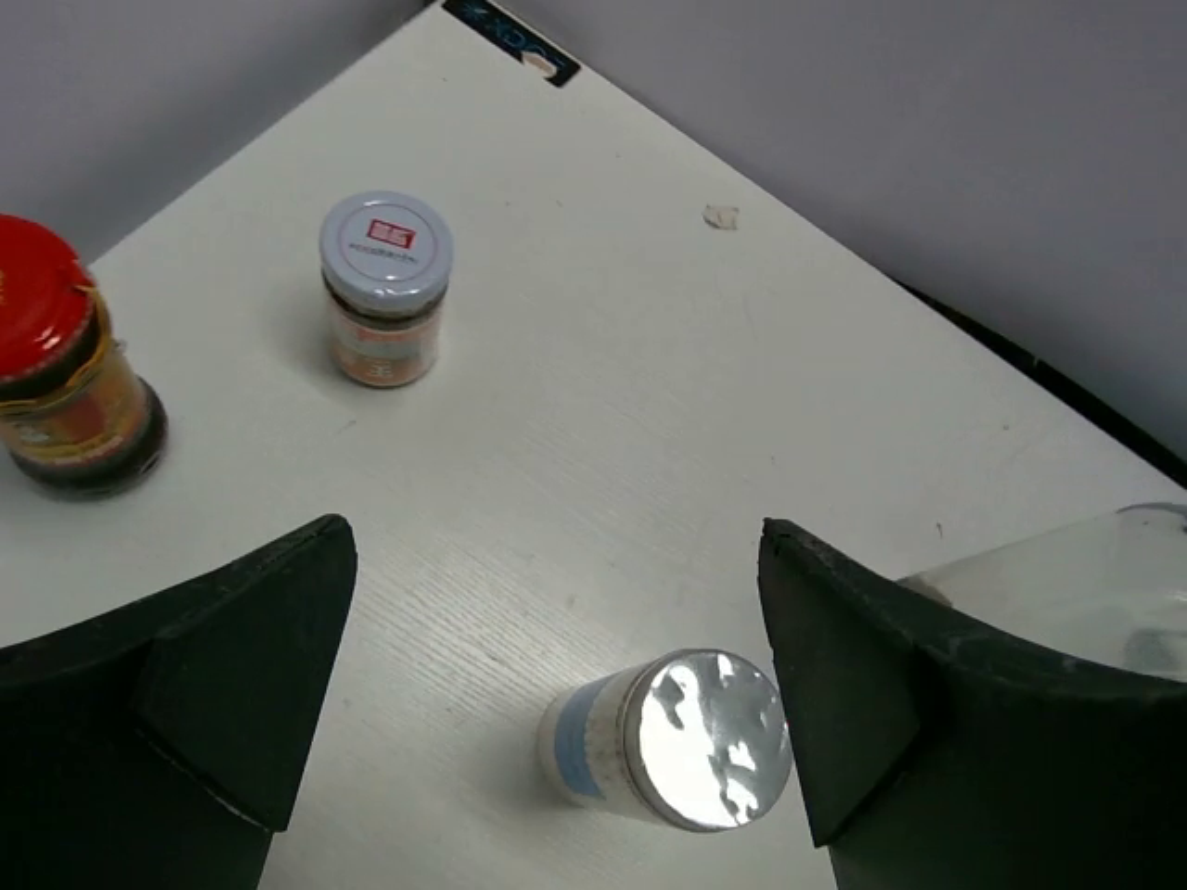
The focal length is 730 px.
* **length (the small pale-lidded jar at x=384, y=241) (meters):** 0.104
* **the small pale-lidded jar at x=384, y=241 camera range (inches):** 13.3
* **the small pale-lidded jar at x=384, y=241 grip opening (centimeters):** 5.4
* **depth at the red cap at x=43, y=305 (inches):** 9.7
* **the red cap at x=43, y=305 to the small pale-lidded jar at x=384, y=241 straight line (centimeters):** 13.9
